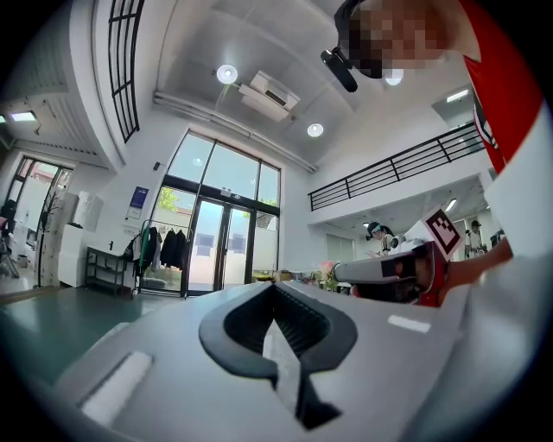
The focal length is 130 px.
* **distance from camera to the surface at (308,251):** 179 in
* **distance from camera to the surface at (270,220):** 165 in
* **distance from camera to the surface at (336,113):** 147 in
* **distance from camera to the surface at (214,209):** 126 in
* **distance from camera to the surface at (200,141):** 129 in
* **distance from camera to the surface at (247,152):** 163 in
